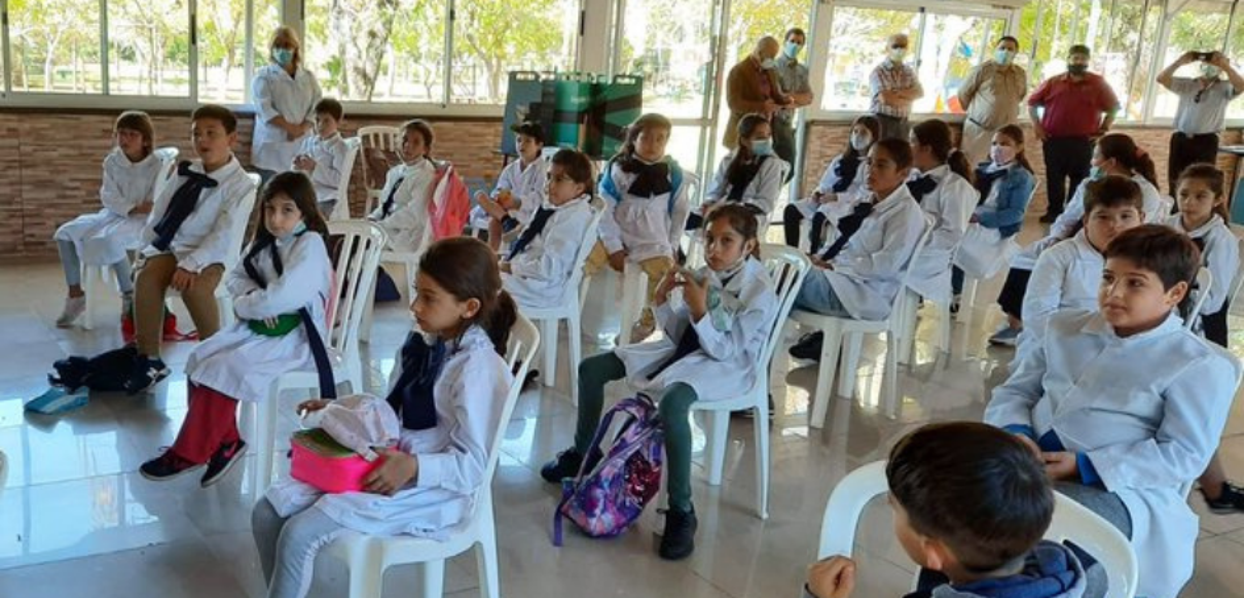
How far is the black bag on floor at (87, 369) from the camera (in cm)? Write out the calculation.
Opposite edges: (49, 382), (136, 365)
Real size ≈ 30.3 cm
Apparent size = sqrt((136 - 49)^2 + (382 - 365)^2) = 89 px
Focal length ≈ 1170 px
Depth = focal length * real size / apparent size = 1170 * 30.3 / 89 = 398.3 cm
